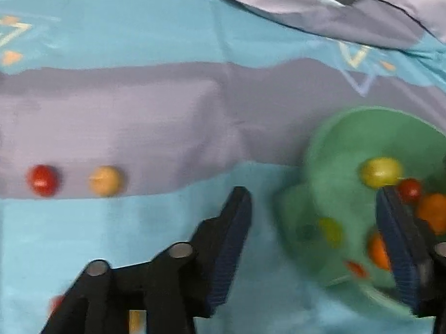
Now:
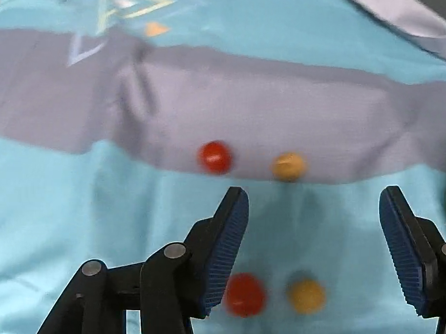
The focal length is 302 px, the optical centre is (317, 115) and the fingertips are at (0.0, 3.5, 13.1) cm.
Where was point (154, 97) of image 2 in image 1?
out of view
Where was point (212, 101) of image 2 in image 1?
[44, 123]
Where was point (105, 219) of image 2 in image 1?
out of view
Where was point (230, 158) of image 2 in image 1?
[57, 180]
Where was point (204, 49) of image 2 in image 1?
[45, 70]
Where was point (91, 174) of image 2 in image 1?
out of view
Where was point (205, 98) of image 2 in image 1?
[38, 121]
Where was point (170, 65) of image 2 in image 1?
[11, 93]
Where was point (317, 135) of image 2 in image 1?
[138, 143]
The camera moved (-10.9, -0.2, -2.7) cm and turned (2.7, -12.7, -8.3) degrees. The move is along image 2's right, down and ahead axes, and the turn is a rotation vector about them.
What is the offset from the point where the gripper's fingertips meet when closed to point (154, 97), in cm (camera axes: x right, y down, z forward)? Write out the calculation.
In image 1: out of view, so can't triangulate
Depth by eye ≈ 25.0 cm
Right of the camera ≈ -15.2 cm
Down from the camera ≈ -1.7 cm
From the fingertips = (right, down, depth) - fingertips = (-15.2, -1.7, 25.0) - (0.0, 3.5, 13.1) = (-15.2, -5.2, 11.9) cm
Between the fingers? no
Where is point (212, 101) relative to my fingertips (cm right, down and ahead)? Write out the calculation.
In image 1: (44, 123)
Lens distortion: too large to triangulate
Depth by eye ≈ 27.0 cm
Right of the camera ≈ -9.9 cm
Down from the camera ≈ -1.3 cm
From the fingertips = (right, down, depth) - fingertips = (-9.9, -1.3, 27.0) - (0.0, 3.5, 13.1) = (-9.9, -4.8, 13.9) cm
Between the fingers? no
